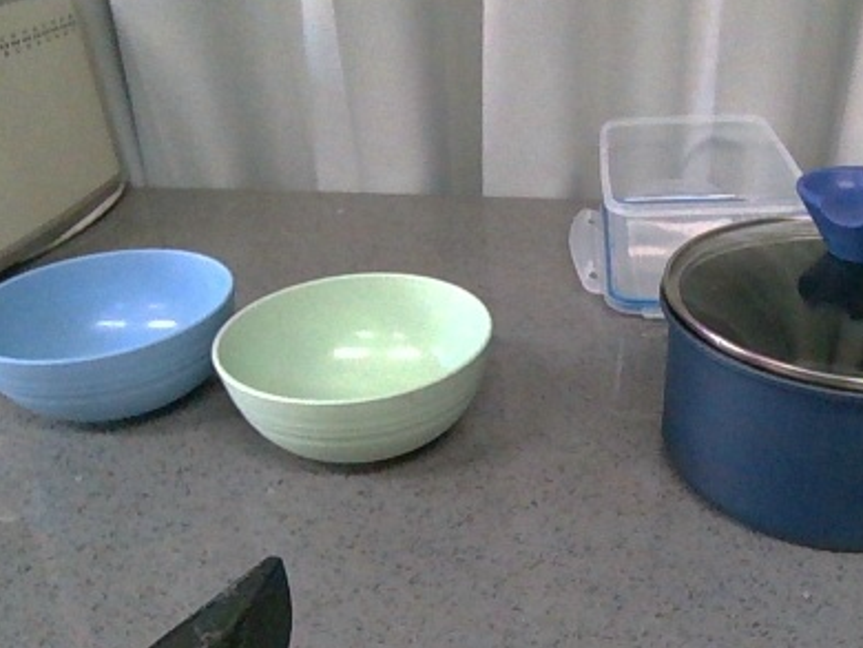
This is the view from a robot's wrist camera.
Lining my fingers up with the blue bowl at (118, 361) takes a sideways move of 22.4 cm to the left.
The sideways correction needed to align the end effector with the dark blue saucepan is 9.7 cm to the right.
The z-distance from the camera to the dark blue saucepan is 33.6 cm.
For the fingertips to be even with the blue bowl, the arm must advance 29.3 cm.
